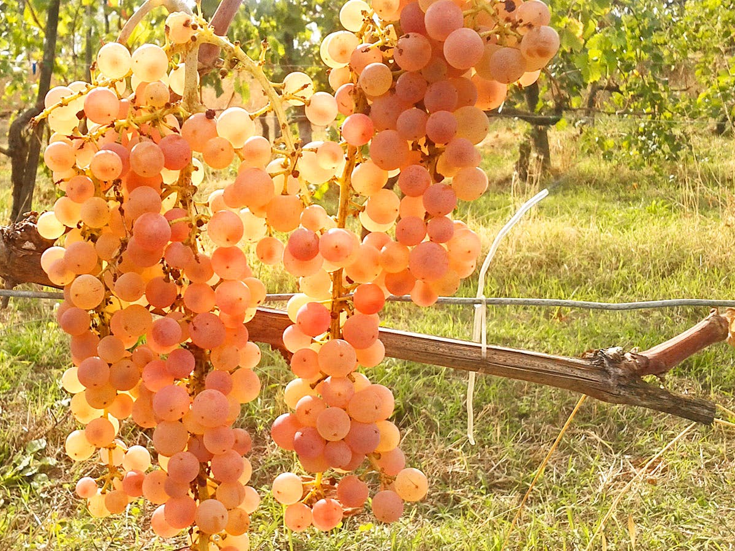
1. Camera-to-grape stem at pixel [342, 223] range?
34.7 centimetres
